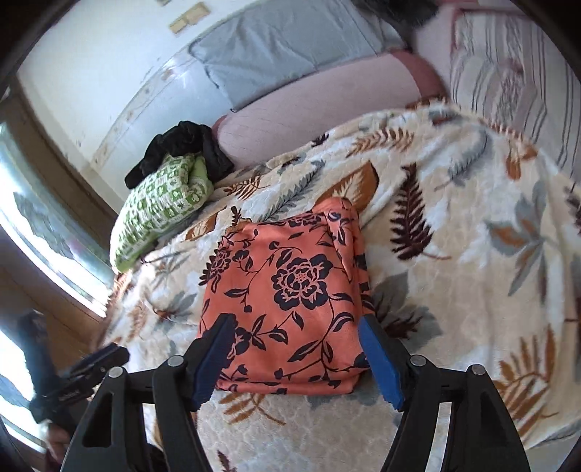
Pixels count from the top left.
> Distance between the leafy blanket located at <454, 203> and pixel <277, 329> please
29.7 cm
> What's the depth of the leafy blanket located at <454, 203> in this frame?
25.9 cm
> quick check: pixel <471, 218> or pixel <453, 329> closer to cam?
pixel <453, 329>
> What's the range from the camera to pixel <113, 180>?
96.9 cm
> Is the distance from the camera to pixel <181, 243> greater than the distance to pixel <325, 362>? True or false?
true
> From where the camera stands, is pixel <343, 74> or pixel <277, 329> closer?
pixel <277, 329>
